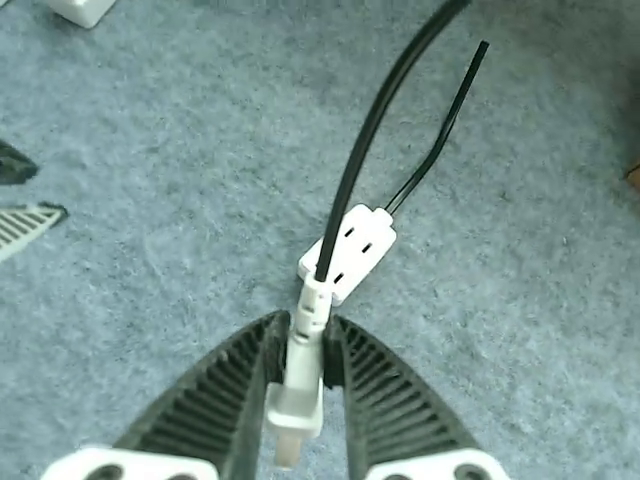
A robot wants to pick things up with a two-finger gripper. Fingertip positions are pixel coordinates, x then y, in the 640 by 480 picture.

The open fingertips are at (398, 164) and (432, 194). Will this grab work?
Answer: Yes

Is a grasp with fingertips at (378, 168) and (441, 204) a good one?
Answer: Yes

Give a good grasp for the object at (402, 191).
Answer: [[394, 167], [432, 196]]

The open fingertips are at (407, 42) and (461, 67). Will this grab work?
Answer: No

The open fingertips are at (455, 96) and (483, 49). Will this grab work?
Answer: No

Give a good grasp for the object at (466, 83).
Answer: [[443, 80], [483, 97]]

